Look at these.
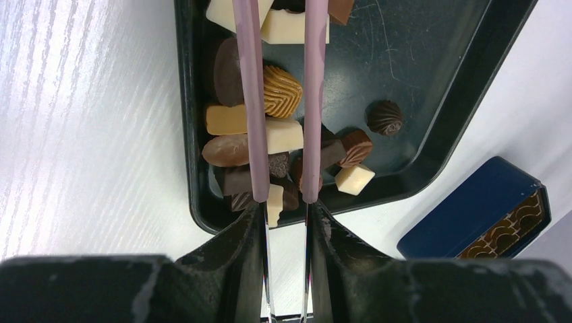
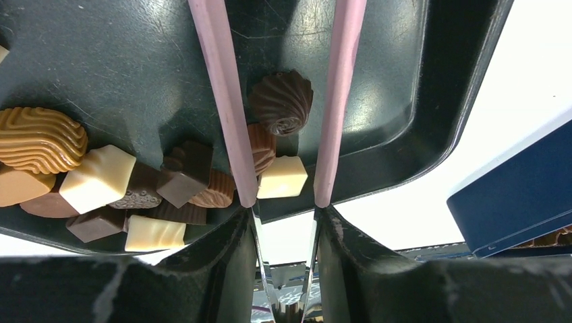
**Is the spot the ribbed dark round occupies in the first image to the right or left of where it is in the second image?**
Right

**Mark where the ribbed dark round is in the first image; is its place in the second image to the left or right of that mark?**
Left

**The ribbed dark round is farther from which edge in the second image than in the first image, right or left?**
Right

